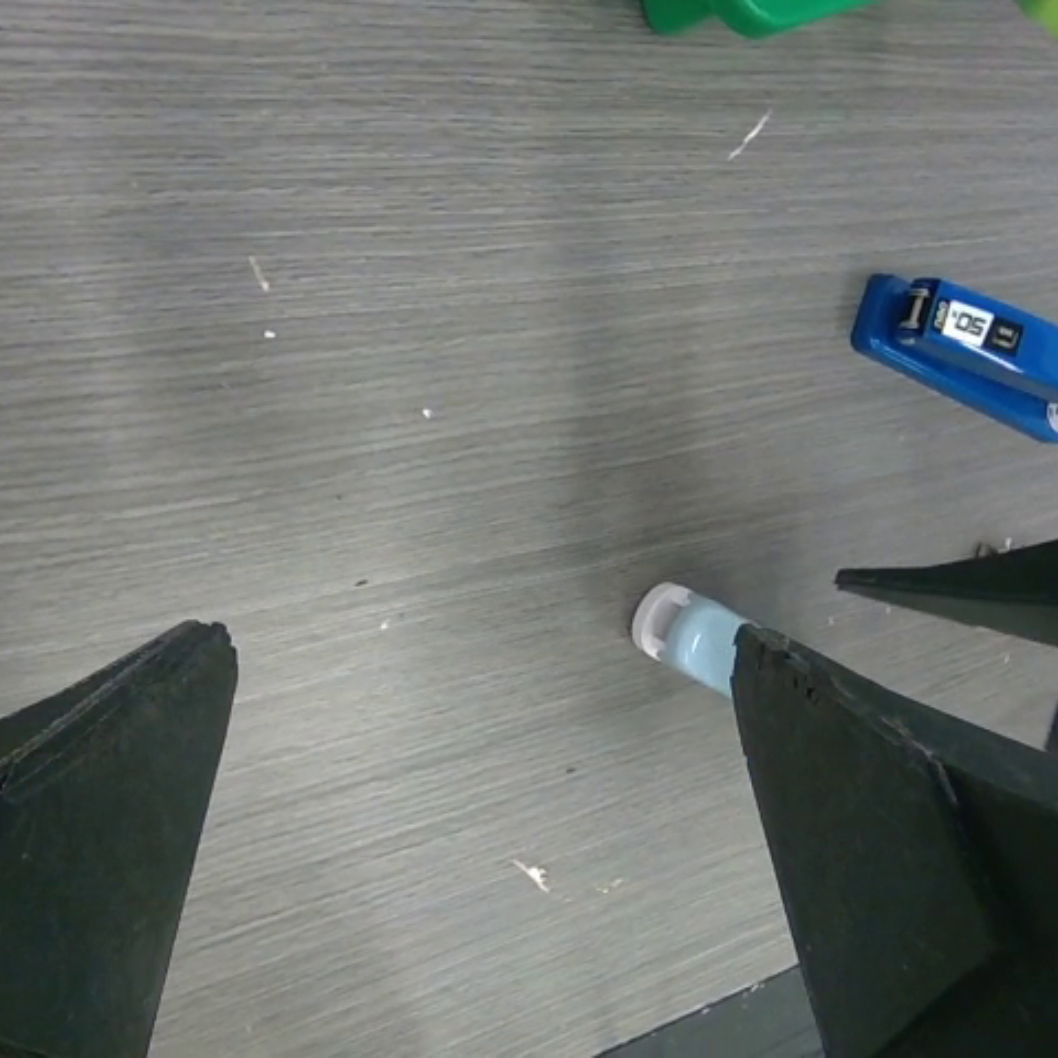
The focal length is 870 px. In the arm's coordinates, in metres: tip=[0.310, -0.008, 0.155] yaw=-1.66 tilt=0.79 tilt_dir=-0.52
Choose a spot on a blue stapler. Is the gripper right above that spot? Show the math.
Blue stapler: at (1012, 364)
Spot straight below the gripper: (311, 519)
Error right in the image: about 0.265 m
Error up in the image: about 0.051 m
Image right, in the arm's axes = (cos(yaw), sin(yaw)) = (cos(-1.66), sin(-1.66)) = (-0.089, -0.996)
Image up, in the arm's axes = (-sin(yaw), cos(yaw)) = (0.996, -0.089)
Move = error right * image right + error up * image up = 0.265 * (-0.089, -0.996) + 0.051 * (0.996, -0.089) = (0.027, -0.268) m
Target = tip + move = (0.310, -0.008) + (0.027, -0.268) = (0.337, -0.276) m
Length of the move = sqrt(0.027^2 + (-0.268)^2) = 0.269 m
Lined up (within 0.02 m)? 0.269 >= 0.02, so no
